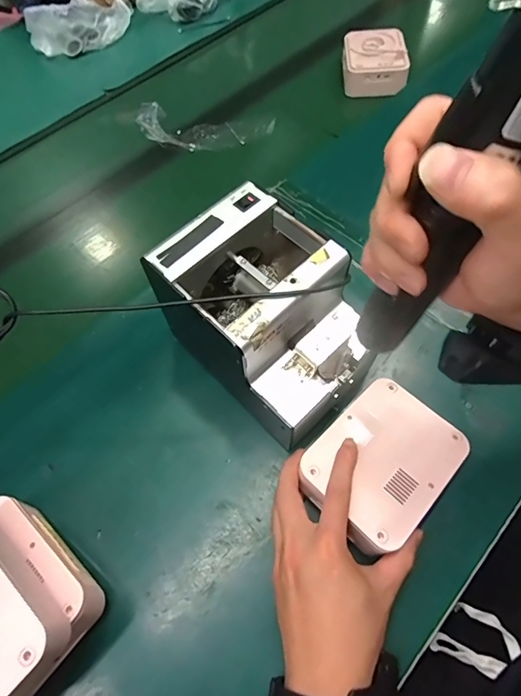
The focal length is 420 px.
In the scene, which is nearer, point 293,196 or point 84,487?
point 84,487

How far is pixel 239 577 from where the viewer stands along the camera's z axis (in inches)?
14.52

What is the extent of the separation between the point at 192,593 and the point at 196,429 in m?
0.141

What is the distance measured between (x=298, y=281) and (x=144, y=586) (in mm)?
293

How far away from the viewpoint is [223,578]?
14.51 inches

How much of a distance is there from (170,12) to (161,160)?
0.405 metres

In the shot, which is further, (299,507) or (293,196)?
(293,196)

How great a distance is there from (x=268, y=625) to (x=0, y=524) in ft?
0.767

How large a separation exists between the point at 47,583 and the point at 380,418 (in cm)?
29.5

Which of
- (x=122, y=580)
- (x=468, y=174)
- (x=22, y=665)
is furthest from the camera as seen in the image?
(x=122, y=580)

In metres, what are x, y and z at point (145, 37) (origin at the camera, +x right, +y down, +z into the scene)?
(-0.232, -0.628, 0.822)

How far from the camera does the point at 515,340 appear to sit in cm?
25.2

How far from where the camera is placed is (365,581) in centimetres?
30.1

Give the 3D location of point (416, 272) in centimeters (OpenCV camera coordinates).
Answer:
(7.8, -3.8, 21.0)

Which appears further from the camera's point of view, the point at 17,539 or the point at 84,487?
the point at 84,487

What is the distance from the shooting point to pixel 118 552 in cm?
38.2

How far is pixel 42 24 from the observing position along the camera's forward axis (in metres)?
0.772

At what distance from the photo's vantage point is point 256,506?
393mm

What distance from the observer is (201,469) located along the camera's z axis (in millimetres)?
410

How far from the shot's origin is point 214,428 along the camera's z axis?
1.399ft

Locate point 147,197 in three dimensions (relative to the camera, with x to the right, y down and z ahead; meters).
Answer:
(-0.184, -0.245, 0.670)

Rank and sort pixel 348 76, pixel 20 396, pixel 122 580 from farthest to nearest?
pixel 348 76, pixel 20 396, pixel 122 580

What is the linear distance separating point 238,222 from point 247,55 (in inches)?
36.20
